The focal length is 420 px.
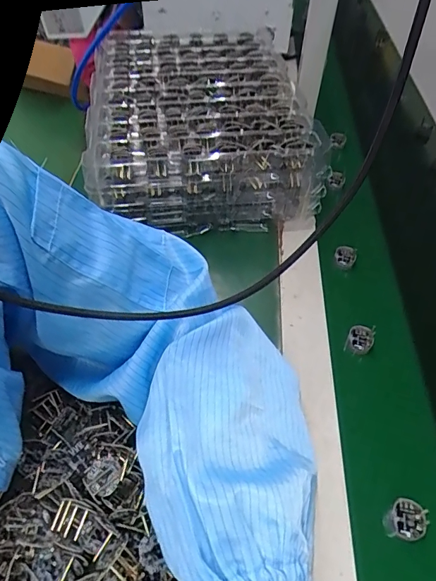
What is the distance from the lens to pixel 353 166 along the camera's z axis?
0.747m

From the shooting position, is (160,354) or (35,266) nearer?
(35,266)

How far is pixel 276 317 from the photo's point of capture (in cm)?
46.4

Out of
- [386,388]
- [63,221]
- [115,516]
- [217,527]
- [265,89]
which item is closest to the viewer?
[217,527]

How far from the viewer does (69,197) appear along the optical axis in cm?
29.4

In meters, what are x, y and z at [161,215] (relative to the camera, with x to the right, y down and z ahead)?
(-0.071, -0.094, 0.532)

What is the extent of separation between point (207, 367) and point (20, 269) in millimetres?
155

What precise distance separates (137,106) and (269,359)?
38.7 centimetres

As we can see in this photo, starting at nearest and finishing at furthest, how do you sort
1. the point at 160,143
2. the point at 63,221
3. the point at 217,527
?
the point at 217,527 < the point at 63,221 < the point at 160,143

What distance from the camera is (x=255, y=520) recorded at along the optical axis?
26.4 centimetres

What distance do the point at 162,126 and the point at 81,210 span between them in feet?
0.964

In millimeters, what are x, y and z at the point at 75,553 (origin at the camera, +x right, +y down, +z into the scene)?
(-97, 181, 291)

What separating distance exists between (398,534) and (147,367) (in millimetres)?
240

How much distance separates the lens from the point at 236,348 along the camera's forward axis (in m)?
0.362

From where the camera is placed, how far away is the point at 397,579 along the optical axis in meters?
0.359

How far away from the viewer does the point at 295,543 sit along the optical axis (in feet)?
0.874

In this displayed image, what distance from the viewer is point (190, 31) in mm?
729

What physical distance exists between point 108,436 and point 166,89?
469 millimetres

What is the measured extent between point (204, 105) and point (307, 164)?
0.165m

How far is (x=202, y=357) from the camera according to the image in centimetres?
33.8

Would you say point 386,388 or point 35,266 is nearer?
point 35,266

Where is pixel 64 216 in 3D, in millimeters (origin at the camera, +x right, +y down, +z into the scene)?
(-104, -50, 288)

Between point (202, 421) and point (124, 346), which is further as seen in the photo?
point (124, 346)
